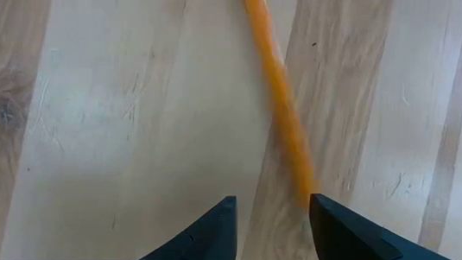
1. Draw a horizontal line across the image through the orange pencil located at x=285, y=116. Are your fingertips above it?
No.
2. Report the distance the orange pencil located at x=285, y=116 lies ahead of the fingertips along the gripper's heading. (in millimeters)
Estimated 20 mm.
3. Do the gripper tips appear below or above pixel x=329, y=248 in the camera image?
The gripper tips appear above pixel x=329, y=248 in the camera image.
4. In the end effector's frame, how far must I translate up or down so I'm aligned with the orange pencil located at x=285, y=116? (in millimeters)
You'd move 32 mm up.
